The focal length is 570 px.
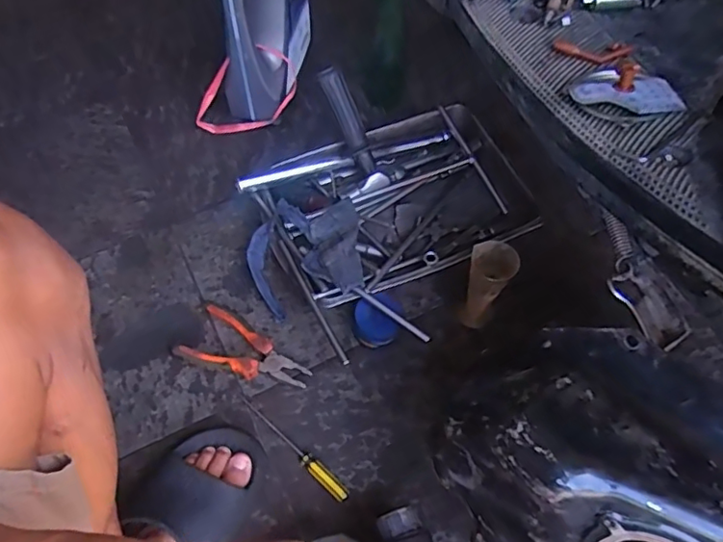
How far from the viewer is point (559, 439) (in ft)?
1.398

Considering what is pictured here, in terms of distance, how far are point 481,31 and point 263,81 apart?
0.335 metres

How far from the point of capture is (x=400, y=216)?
2.650 ft

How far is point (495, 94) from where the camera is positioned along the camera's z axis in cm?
92.3

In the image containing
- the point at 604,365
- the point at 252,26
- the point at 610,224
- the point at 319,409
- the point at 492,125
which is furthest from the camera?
the point at 492,125

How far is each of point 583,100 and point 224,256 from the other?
0.485 m

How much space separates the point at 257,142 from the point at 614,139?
53.5 centimetres

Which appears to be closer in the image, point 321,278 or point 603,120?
point 603,120

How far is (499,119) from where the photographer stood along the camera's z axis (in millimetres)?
883

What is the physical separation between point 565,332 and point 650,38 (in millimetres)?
349

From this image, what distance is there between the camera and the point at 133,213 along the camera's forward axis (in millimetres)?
826

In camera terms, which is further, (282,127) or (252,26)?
(282,127)

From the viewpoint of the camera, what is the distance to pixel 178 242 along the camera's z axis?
0.799m

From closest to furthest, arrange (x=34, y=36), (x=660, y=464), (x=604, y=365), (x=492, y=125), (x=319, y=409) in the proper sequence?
(x=660, y=464)
(x=604, y=365)
(x=319, y=409)
(x=492, y=125)
(x=34, y=36)

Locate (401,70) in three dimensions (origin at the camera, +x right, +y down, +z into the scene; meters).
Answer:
(0.060, -0.303, 0.876)

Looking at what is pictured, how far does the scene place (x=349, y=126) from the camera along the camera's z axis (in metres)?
0.779

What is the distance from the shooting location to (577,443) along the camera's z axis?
16.62 inches

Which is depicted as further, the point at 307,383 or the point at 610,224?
the point at 307,383

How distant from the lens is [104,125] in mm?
904

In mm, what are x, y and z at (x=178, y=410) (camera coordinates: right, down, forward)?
(-224, 171, 681)

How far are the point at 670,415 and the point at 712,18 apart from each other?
450 mm

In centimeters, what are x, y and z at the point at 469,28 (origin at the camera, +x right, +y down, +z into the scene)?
(12.0, -27.2, 65.5)

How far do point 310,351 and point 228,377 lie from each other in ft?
0.352
